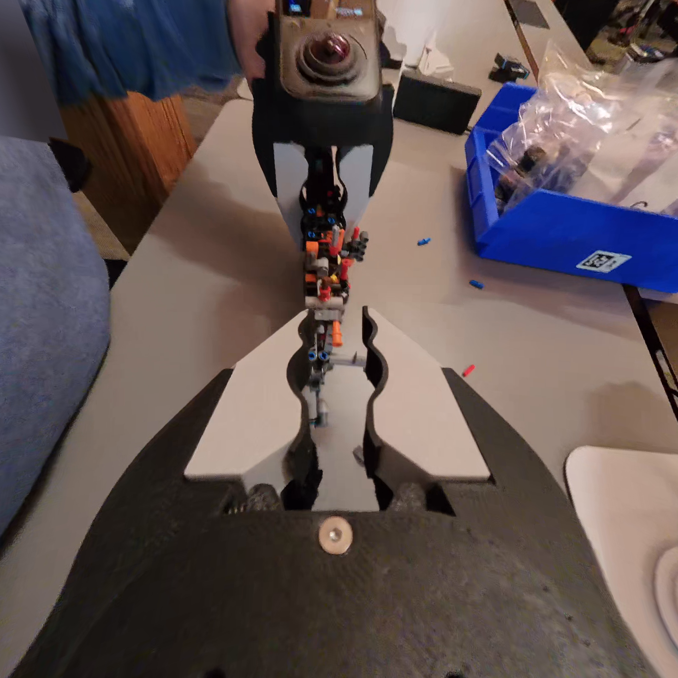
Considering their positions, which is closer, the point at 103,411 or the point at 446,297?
the point at 103,411

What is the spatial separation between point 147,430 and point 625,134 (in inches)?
21.80

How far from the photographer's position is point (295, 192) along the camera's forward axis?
0.751ft

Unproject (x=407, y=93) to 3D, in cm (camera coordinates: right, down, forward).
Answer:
(11.1, -39.5, 45.8)

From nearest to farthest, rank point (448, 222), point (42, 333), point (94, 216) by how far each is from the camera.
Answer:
point (42, 333) → point (448, 222) → point (94, 216)

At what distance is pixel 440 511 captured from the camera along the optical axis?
0.063 metres

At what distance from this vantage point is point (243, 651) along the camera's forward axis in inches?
1.49

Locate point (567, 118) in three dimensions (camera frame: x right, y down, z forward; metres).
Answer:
(0.257, -0.249, 0.320)

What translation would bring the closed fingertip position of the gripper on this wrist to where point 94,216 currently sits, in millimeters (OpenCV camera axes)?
(-1088, -530, 1111)

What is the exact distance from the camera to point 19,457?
0.182 m

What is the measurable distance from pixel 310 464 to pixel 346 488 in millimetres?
35

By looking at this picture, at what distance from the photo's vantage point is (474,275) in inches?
13.57

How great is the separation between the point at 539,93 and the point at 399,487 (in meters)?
0.467

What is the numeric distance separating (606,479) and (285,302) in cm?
33.7

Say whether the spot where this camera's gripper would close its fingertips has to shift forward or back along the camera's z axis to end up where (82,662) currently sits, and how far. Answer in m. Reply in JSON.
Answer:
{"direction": "back", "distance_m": 0.116}

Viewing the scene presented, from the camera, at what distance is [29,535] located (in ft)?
0.633

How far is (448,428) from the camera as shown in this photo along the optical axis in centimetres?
7.4

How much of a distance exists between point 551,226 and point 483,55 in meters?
0.663

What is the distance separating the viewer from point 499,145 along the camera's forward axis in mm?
343

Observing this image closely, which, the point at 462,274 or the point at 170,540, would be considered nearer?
the point at 170,540

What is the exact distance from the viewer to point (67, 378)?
211mm

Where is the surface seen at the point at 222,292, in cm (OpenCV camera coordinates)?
(-12.1, -4.9, 29.5)

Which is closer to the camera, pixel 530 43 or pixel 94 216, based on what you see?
pixel 530 43

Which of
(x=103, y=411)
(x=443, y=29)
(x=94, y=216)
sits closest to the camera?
(x=103, y=411)

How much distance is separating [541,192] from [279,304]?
27.0 cm

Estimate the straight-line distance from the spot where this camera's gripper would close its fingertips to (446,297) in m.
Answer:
0.215

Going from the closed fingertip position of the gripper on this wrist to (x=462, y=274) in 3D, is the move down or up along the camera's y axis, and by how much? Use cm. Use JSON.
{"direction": "up", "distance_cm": 6.2}
